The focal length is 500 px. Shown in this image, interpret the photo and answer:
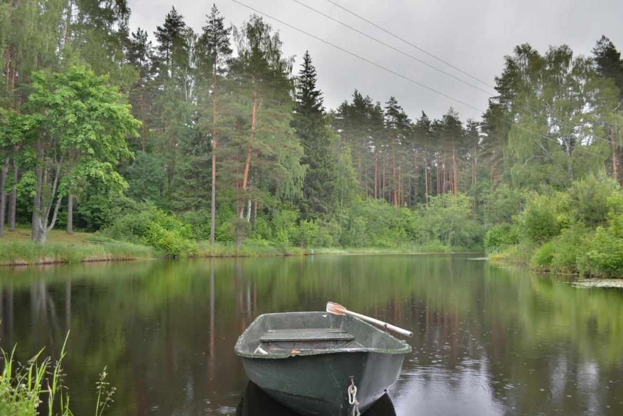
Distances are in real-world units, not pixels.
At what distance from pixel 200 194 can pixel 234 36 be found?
13.6 meters

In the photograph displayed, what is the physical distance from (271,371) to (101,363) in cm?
402

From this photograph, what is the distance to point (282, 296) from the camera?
15.8 meters

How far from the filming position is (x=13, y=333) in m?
9.69

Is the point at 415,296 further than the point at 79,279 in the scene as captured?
No

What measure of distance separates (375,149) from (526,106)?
2776 centimetres

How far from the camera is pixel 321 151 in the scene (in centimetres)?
4954

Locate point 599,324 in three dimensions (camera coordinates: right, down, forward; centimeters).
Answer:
(645, 261, 1125)

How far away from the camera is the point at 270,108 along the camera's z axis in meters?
41.1

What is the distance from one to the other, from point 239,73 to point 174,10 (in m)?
13.7

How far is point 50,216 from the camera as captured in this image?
128 ft

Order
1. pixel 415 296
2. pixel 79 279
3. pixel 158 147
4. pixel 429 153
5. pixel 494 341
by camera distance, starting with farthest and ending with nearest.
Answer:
1. pixel 429 153
2. pixel 158 147
3. pixel 79 279
4. pixel 415 296
5. pixel 494 341

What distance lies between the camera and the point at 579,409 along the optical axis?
19.5 ft

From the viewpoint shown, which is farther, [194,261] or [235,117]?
[235,117]

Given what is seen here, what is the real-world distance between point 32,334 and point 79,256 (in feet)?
66.1

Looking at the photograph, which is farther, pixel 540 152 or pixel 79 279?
pixel 540 152

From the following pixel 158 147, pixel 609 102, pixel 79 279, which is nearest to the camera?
pixel 79 279

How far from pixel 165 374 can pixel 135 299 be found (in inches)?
315

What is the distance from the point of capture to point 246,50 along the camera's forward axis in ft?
137

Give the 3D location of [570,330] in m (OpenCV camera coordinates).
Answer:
(5.50, 2.61, 10.67)

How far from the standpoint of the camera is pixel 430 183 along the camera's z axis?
7209 cm

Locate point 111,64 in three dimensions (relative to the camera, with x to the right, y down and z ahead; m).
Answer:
(-13.13, -9.41, 32.77)

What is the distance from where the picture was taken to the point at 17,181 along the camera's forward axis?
98.0ft
